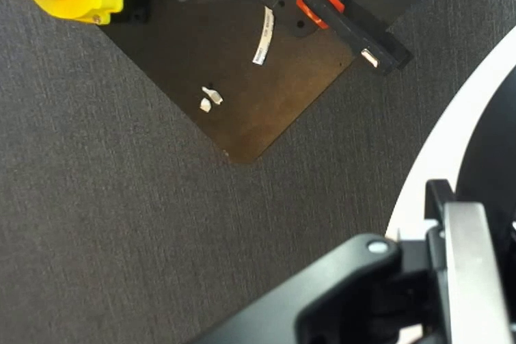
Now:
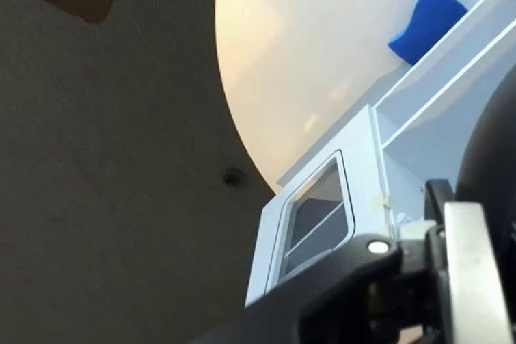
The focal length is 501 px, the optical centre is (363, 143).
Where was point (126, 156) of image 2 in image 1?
[193, 272]
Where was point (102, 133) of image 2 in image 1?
[180, 240]
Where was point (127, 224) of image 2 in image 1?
out of view
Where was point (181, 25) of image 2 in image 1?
[304, 152]
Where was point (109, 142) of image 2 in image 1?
[182, 251]
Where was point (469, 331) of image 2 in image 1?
on the gripper
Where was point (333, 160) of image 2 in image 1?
out of view
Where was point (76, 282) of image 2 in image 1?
out of view
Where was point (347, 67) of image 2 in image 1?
out of view
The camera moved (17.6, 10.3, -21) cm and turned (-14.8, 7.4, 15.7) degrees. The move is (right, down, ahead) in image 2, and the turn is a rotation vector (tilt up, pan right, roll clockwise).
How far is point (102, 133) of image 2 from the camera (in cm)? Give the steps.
Same point in image 1: (180, 240)
Lens distortion: small
With the camera's turn undone = (180, 240) rotated by (14.8, -7.4, -15.7) degrees = (127, 168)
Disparity in y = 168 - 133 = 35 px
Pixels from centre = 168 - 143 = 25 px
Depth = (focal length * move down - pixels from centre * move ahead) / disparity = (501 * 10.3 - 25 * (-21)) / 35 = (5160.3 - (-525)) / 35 = 5685.3 / 35 = 162.4 cm
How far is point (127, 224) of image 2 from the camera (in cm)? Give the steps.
Same point in image 1: out of view, so can't triangulate
Depth by eye ≈ 182.1 cm
